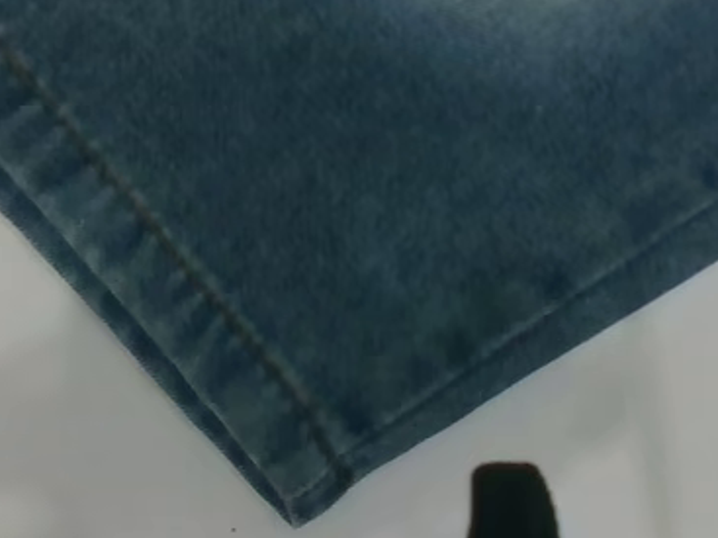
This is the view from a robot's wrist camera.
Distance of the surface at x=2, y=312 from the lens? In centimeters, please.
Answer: roughly 25.0 cm
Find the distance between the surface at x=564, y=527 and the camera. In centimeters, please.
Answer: roughly 26.9 cm
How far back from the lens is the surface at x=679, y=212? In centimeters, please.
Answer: roughly 26.0 cm
